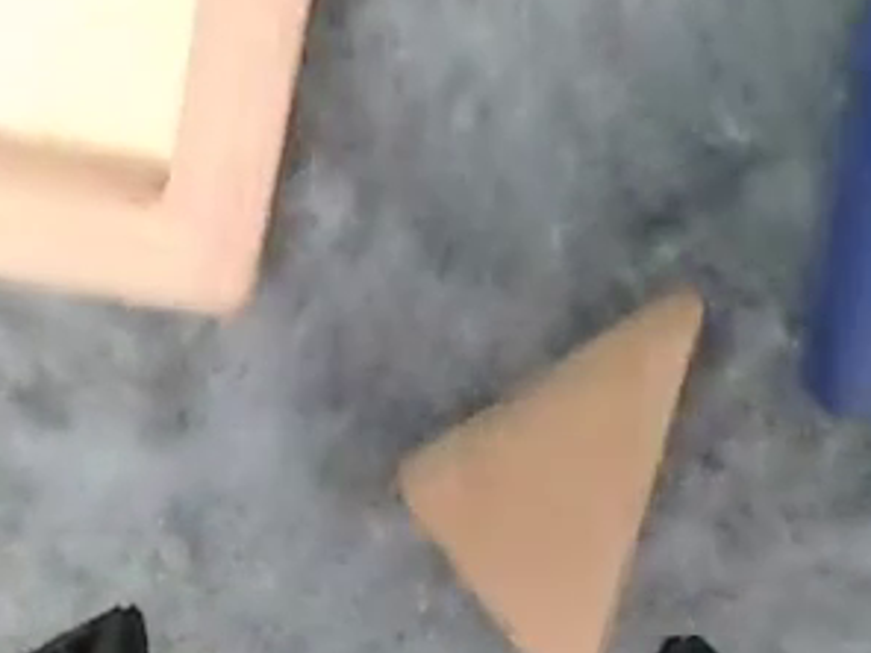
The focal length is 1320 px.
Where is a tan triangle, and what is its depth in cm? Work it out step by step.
Pixel: (551, 501)
Edge pixels: (432, 441), (649, 508)
Size in pixels = √((649 - 432)² + (508 - 441)²) = 227 px
Actual size ≈ 2.3 cm
Depth = focal length × actual size / size in pixels = 1320 × 2.3 / 227 = 13.4 cm
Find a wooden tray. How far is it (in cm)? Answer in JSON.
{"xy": [251, 95], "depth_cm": 12.1}
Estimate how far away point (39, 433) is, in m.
0.145
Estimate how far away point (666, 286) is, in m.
0.136
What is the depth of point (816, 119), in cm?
12.9
